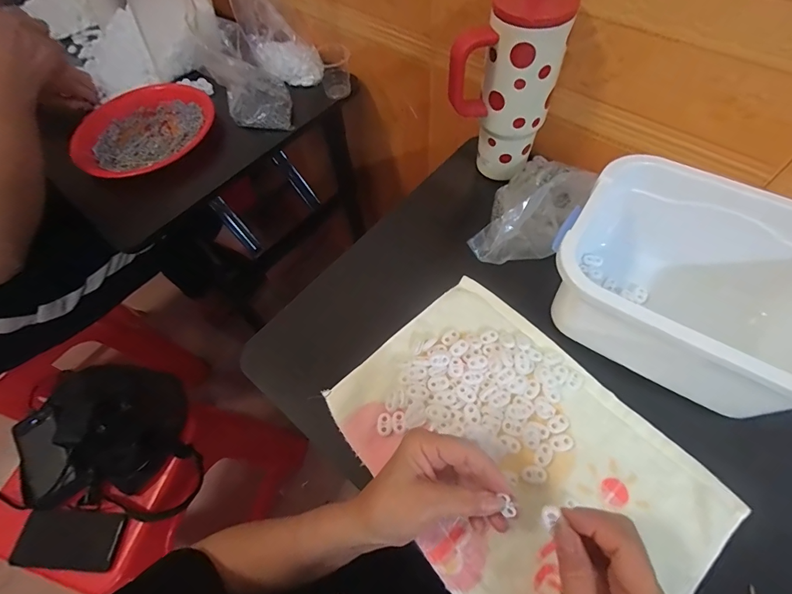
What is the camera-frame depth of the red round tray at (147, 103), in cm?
68.3
